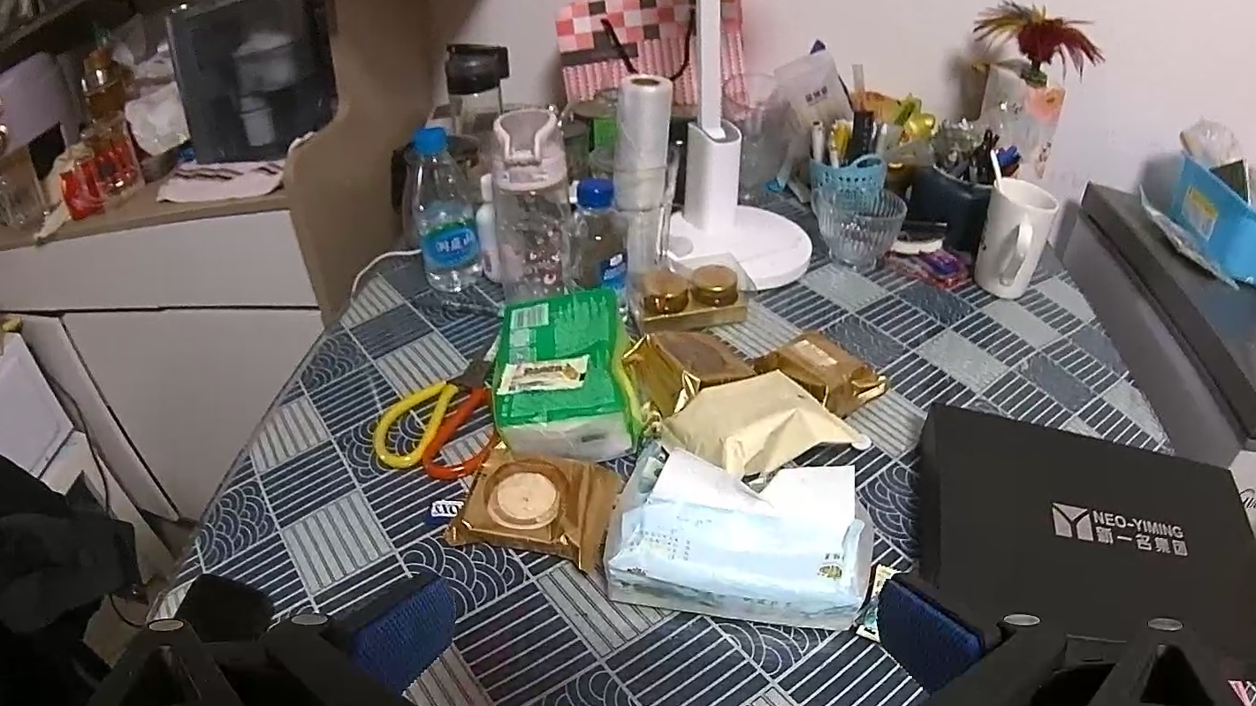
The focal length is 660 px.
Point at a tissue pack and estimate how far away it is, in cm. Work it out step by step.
Pixel: (734, 548)
Edge pixels: (611, 520), (873, 552)
Span in pixels = √((873 - 611)² + (552 - 520)²) = 264 px
Real span ≈ 16.1 cm
Distance = focal length × real span / span in pixels = 660 × 16.1 / 264 = 40.3 cm
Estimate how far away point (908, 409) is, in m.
0.55
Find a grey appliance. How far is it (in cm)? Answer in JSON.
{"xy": [1201, 326], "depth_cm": 58.9}
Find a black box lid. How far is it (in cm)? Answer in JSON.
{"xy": [1089, 520], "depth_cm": 41.2}
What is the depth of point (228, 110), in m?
0.65
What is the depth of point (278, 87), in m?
0.64
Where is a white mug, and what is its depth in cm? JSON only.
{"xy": [1012, 237], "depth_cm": 62.5}
